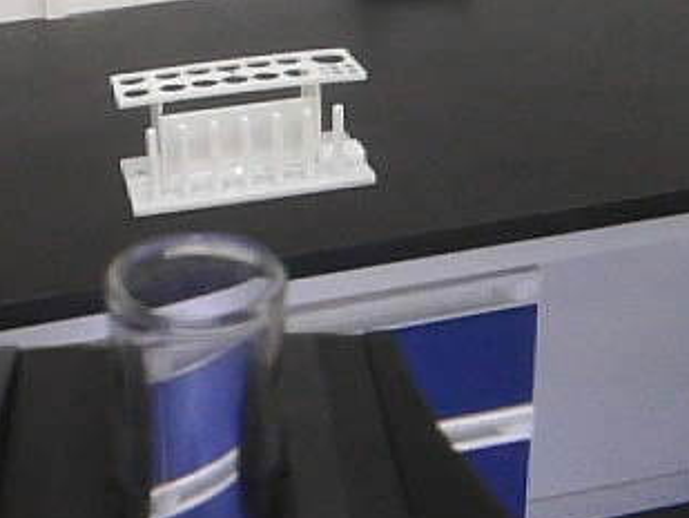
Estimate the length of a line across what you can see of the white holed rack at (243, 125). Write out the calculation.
Actual size ≈ 13.0 cm
Endpoints: (235, 58), (253, 199)
Size in pixels = √((253 − 235)² + (199 − 58)²) = 142 px
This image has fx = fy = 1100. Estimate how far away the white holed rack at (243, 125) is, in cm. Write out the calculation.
Distance = focal length × actual size ÷ size in pixels = 1100 × 13.0 ÷ 142 = 100.7 cm
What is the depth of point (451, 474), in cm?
9.0
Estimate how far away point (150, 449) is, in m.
0.099
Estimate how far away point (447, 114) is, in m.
1.083
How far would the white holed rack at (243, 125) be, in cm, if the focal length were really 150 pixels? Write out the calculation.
Distance = focal length × actual size ÷ size in pixels = 150 × 13.0 ÷ 142 = 13.7 cm
